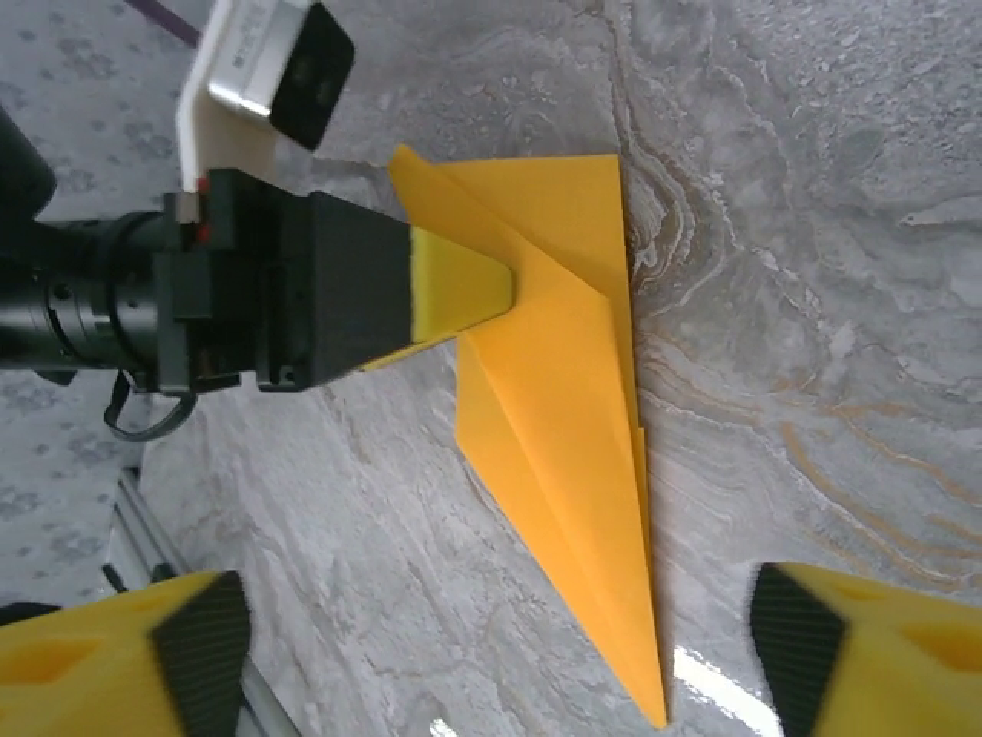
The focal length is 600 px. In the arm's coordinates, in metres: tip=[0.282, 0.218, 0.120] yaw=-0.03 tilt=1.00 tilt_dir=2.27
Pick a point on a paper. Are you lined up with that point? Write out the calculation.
Paper: pixel (550, 436)
Spot straight below the gripper: (776, 552)
Offset right in the picture ~ -0.064 m
Offset up in the picture ~ 0.038 m
Picture right, in the arm's axes = (cos(yaw), sin(yaw)) = (cos(-0.03), sin(-0.03)) = (1.000, -0.030)
Picture up, in the arm's axes = (-sin(yaw), cos(yaw)) = (0.030, 1.000)
Move = offset right * picture right + offset up * picture up = -0.064 * (1.000, -0.030) + 0.038 * (0.030, 1.000) = (-0.063, 0.040) m
New position = tip + move = (0.282, 0.218) + (-0.063, 0.040) = (0.219, 0.258) m
Distance to move = sqrt((-0.063)**2 + 0.040**2) = 0.075 m
Lined up (within 0.02 m)? 0.075 >= 0.02, so no
